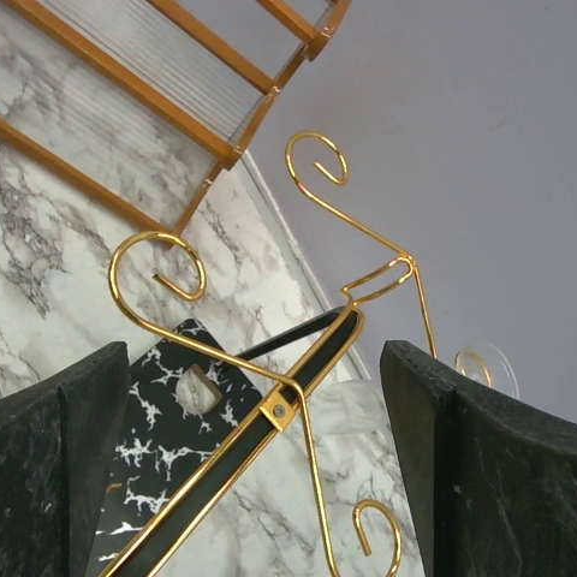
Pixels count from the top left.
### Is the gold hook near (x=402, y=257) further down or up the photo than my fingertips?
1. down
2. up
2

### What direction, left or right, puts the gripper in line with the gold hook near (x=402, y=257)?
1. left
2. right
2

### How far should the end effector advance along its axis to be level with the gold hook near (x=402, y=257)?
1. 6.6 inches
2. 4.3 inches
1

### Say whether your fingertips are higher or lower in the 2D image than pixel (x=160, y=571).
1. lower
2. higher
2

